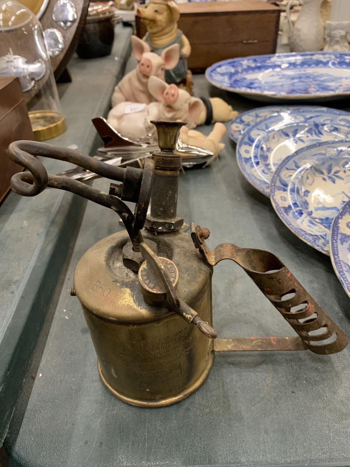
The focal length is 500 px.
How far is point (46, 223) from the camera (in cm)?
55.2
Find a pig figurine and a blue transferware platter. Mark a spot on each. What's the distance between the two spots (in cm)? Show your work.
Pig figurine: at (166, 111), depth: about 71.0 cm
Blue transferware platter: at (259, 116), depth: about 78.6 cm
Difference across the image: about 14.5 cm
Depth difference = 78.6 - 71.0 = 7.6 cm
Distance = sqrt(difference across the image^2 + depth difference^2) = sqrt(14.5^2 + 7.6^2) = 16.4 cm
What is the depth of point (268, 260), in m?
0.418
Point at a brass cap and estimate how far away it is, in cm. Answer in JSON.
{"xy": [154, 282], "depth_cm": 36.3}
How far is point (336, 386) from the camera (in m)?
0.440
